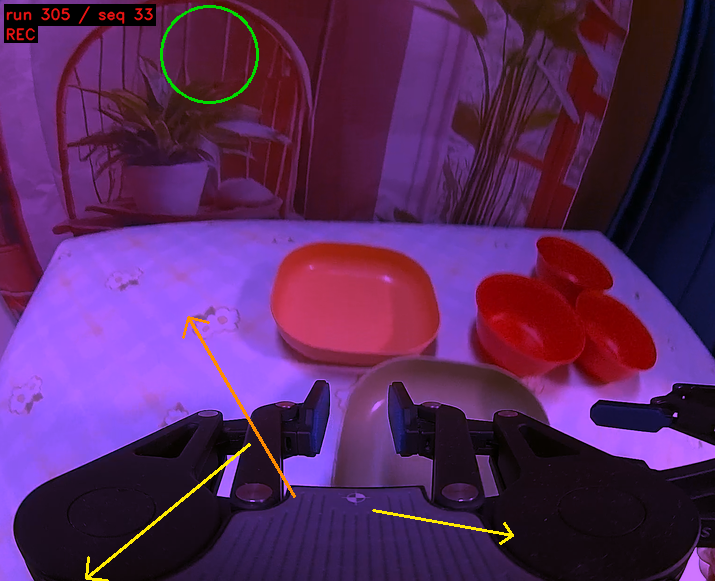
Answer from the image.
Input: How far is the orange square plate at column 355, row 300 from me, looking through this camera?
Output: 34.6 centimetres
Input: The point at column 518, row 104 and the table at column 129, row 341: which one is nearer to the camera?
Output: The table at column 129, row 341
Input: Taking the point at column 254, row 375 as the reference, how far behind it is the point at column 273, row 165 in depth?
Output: 21.7 centimetres
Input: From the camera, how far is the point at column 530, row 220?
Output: 59.8 centimetres
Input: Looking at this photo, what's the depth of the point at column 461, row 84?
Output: 43.4 centimetres
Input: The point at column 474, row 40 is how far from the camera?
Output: 38.8 centimetres
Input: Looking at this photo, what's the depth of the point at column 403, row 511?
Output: 5.4 centimetres
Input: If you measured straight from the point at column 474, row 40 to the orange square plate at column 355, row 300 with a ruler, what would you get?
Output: 40.9 centimetres
